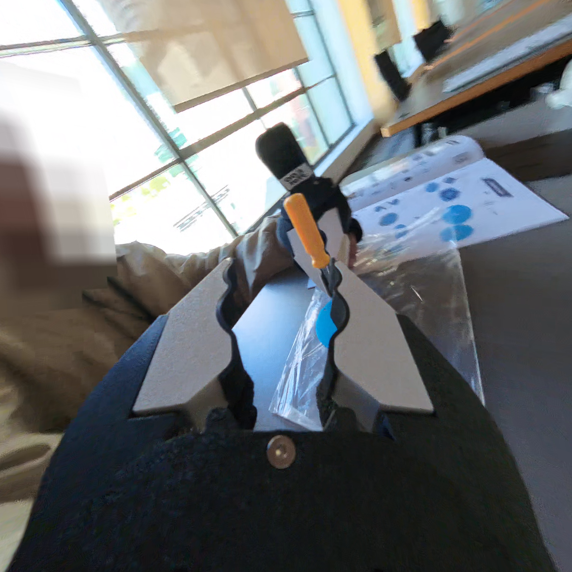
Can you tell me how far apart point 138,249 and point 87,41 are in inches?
78.94

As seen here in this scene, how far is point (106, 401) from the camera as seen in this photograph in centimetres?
6.3

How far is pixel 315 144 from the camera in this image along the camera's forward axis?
136.39 inches

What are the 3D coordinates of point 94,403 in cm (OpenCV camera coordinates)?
(-5.0, 3.1, 6.2)

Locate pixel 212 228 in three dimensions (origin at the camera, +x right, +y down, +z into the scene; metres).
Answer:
(-0.675, -0.522, 2.195)

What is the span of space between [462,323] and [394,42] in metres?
5.867

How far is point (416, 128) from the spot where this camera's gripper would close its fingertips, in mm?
1547

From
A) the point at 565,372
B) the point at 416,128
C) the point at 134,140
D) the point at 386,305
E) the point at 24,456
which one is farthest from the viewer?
the point at 134,140

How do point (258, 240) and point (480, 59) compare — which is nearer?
point (258, 240)

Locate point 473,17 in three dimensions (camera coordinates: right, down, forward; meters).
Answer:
(3.686, -5.278, 4.716)

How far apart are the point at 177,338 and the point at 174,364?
11mm

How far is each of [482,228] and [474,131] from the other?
37.1 centimetres

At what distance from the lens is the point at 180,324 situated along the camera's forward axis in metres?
0.087

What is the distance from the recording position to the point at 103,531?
0.040 metres

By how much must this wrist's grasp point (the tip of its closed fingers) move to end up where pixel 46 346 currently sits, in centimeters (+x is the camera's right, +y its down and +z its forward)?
(-35.7, 10.5, 20.6)

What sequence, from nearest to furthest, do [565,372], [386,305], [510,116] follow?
[386,305]
[565,372]
[510,116]

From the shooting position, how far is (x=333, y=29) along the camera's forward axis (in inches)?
142.24

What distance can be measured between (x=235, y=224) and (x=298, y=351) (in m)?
2.253

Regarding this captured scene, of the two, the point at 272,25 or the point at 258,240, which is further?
the point at 272,25

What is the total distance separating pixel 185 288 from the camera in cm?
52.2

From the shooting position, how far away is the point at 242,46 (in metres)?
2.197

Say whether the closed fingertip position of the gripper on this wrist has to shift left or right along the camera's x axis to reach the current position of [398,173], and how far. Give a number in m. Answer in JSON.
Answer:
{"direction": "right", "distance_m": 0.227}

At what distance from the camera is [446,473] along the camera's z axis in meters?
0.050

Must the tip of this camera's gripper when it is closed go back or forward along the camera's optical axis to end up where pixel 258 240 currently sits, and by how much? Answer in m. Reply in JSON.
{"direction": "forward", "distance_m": 0.313}

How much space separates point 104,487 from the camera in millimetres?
47
